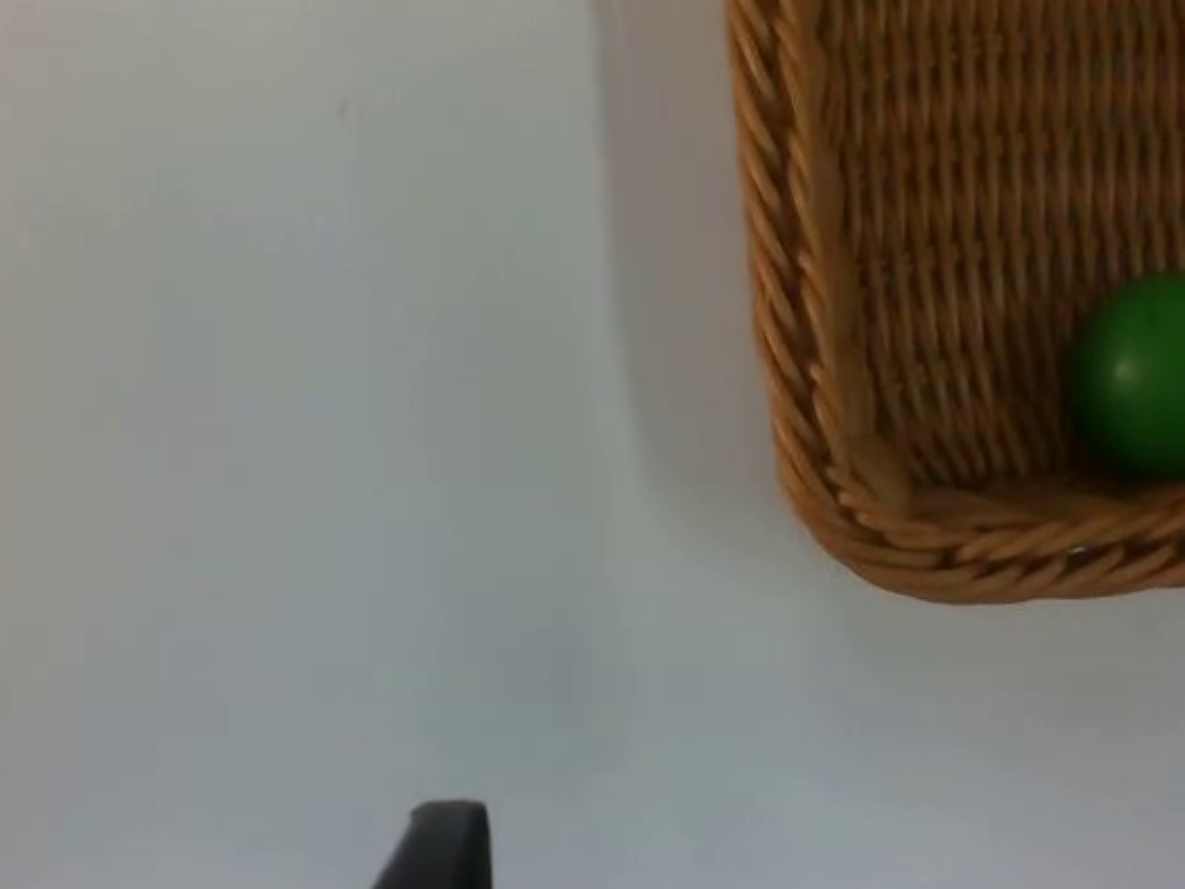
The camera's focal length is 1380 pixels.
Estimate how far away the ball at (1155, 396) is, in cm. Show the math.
True size ≈ 4.2 cm
Endpoints: (1155, 277), (1155, 478)
Size in the image = 478 − 277 = 201 px
Depth = focal length × true size / size in the image = 1380 × 4.2 / 201 = 28.8 cm
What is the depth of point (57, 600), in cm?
32.1
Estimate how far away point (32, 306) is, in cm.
33.1
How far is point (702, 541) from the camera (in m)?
0.33
